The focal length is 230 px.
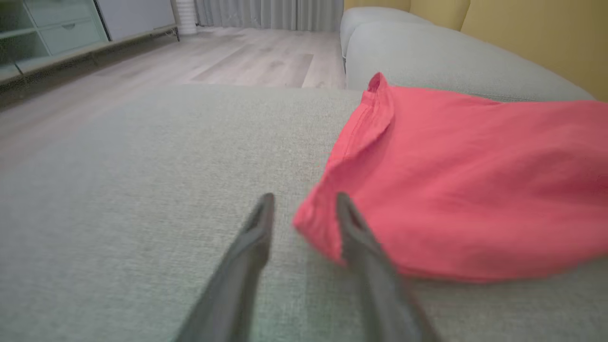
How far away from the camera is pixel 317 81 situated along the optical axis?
4.985ft

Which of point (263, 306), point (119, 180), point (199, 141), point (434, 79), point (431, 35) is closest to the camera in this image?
point (263, 306)

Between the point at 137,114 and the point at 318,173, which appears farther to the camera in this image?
the point at 137,114

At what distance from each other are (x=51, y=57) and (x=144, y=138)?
1.82 meters

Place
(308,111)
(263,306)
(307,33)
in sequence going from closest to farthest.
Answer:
(263,306)
(308,111)
(307,33)

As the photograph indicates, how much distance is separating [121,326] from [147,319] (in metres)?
0.01

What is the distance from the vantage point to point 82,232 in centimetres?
15.1

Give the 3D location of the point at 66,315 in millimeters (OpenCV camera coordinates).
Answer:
(-125, 70, 115)

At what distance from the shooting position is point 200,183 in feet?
0.60

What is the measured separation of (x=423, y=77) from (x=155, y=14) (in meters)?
2.52

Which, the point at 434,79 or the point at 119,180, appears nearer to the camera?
the point at 119,180

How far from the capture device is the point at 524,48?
806mm

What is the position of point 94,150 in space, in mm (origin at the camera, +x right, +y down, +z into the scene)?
(-210, -32, 227)

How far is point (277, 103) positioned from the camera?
0.998 feet

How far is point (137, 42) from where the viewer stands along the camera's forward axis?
2.25 meters

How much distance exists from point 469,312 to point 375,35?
3.487 feet

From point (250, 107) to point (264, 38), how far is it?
2.81m

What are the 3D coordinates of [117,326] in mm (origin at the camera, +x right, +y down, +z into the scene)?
(-94, 73, 112)

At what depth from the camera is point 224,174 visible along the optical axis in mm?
190

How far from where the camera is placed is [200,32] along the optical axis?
9.264 feet

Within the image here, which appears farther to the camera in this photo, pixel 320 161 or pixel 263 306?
pixel 320 161

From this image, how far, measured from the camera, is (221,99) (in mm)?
321

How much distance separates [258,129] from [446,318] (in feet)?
0.70
